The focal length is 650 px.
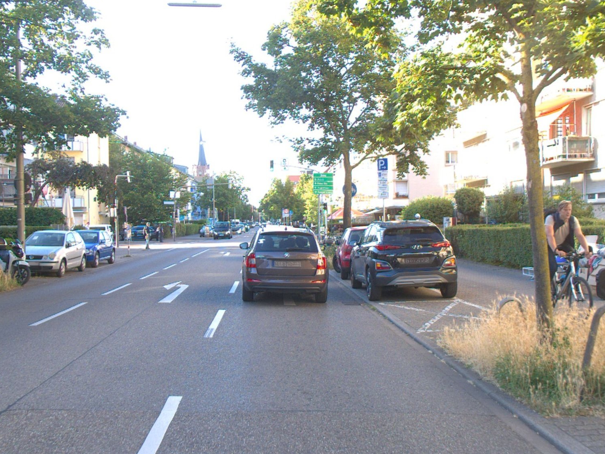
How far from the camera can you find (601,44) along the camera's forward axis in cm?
612

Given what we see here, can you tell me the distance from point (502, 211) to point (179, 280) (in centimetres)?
2231

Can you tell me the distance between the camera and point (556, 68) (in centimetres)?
696

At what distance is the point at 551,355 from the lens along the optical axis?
246 inches

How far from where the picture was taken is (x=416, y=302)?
12743 millimetres

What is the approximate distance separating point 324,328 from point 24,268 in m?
11.9

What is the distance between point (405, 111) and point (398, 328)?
10.3ft

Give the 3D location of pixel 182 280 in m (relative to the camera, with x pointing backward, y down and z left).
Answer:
(-17.39, 1.38, 3.22)

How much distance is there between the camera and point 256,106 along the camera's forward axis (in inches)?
930

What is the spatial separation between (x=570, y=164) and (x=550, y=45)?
88.2 feet

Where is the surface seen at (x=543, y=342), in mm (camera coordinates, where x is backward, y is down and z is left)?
(-6161, 1025, -2243)

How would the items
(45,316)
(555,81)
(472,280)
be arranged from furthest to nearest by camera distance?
1. (472,280)
2. (45,316)
3. (555,81)

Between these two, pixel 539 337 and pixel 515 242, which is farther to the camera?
pixel 515 242

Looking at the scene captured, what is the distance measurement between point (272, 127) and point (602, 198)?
588 inches

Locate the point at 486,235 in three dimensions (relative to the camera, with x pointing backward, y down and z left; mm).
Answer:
(-21076, 273, -5895)

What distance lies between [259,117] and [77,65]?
980cm

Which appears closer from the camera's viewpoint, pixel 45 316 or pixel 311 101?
pixel 45 316

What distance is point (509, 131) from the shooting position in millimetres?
37785

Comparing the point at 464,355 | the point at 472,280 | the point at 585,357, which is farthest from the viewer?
the point at 472,280

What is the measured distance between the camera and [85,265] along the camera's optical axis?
2401 centimetres

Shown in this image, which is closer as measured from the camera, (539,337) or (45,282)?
(539,337)

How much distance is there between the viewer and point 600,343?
21.2 feet

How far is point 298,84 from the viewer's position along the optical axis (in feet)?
76.1
